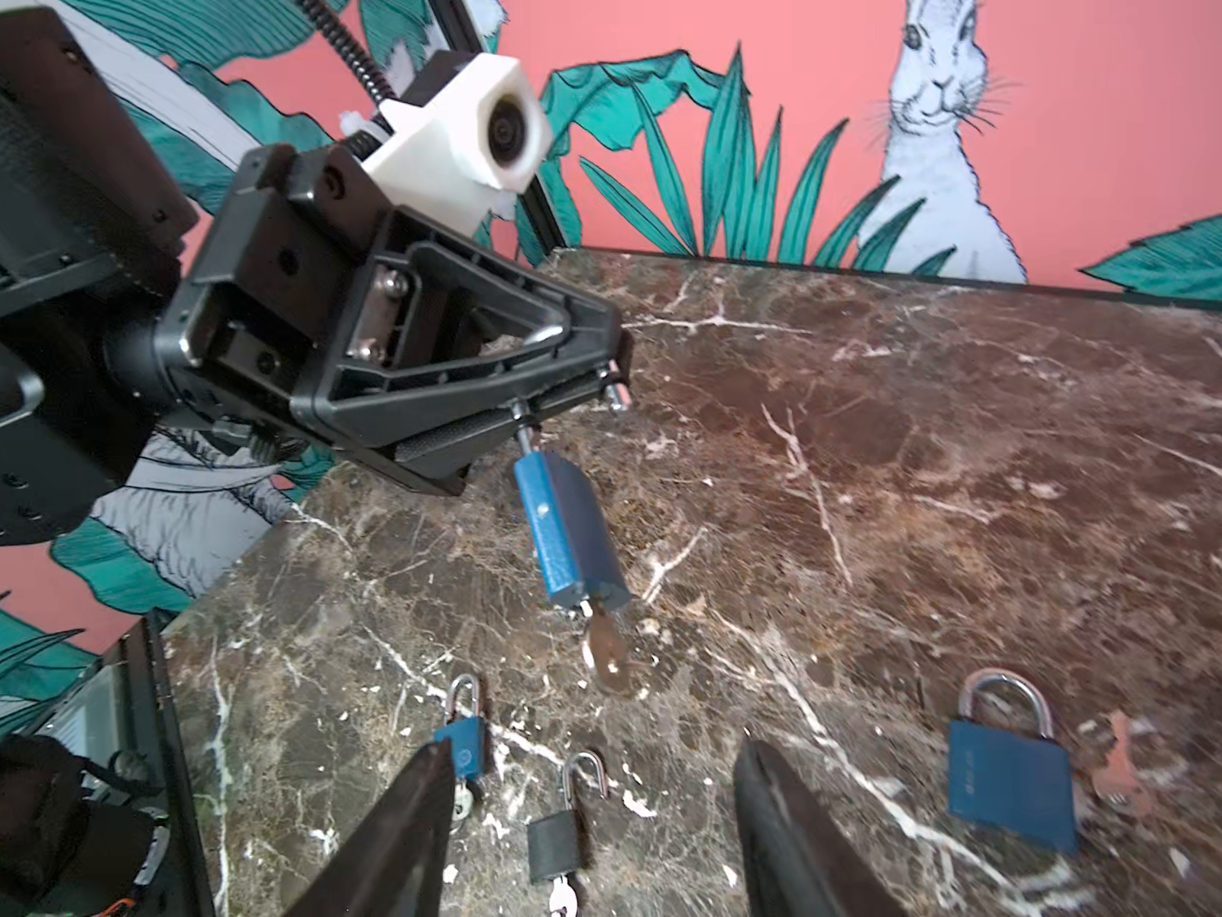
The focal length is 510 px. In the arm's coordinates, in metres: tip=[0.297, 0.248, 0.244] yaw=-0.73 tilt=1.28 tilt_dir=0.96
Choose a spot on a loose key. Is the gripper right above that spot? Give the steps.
Loose key: at (1116, 762)
Going straight down, the gripper lands: below the picture
Offset right in the picture ~ 0.170 m
Offset up in the picture ~ 0.045 m
Picture right, in the arm's axes = (cos(yaw), sin(yaw)) = (cos(-0.73), sin(-0.73)) = (0.745, -0.667)
Picture up, in the arm's axes = (-sin(yaw), cos(yaw)) = (0.667, 0.745)
Move = offset right * picture right + offset up * picture up = 0.170 * (0.745, -0.667) + 0.045 * (0.667, 0.745) = (0.157, -0.080) m
Goal = tip + move = (0.297, 0.248) + (0.157, -0.080) = (0.454, 0.168) m
Distance to move = sqrt(0.157**2 + (-0.080)**2) = 0.176 m
Lined up (within 0.02 m)? 0.176 >= 0.02, so no
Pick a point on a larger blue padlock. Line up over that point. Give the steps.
Larger blue padlock: at (1010, 770)
Going straight down, the gripper lands: below the picture
Offset right in the picture ~ 0.125 m
Offset up in the picture ~ 0.043 m
Picture right, in the arm's axes = (cos(yaw), sin(yaw)) = (cos(-0.73), sin(-0.73)) = (0.745, -0.667)
Picture up, in the arm's axes = (-sin(yaw), cos(yaw)) = (0.667, 0.745)
Move = offset right * picture right + offset up * picture up = 0.125 * (0.745, -0.667) + 0.043 * (0.667, 0.745) = (0.122, -0.051) m
Goal = tip + move = (0.297, 0.248) + (0.122, -0.051) = (0.419, 0.197) m
Distance to move = sqrt(0.122**2 + (-0.051)**2) = 0.132 m
Lined up before moving (within 0.02 m)? 0.132 >= 0.02, so no
